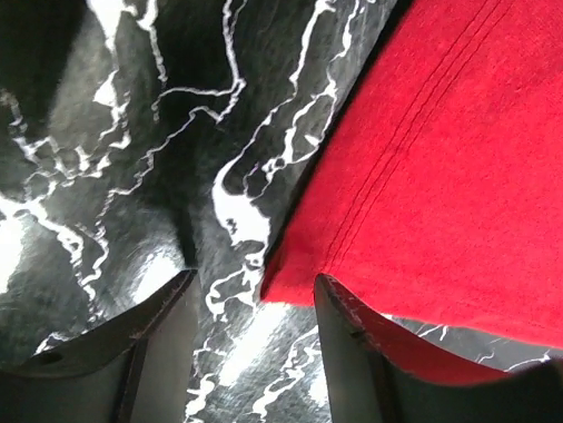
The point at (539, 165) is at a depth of 0.149 m.
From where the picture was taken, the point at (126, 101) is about 0.115 m away.
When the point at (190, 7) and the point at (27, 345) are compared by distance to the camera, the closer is the point at (190, 7).
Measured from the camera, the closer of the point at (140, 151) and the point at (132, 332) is the point at (132, 332).
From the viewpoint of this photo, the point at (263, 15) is 0.109 m away.
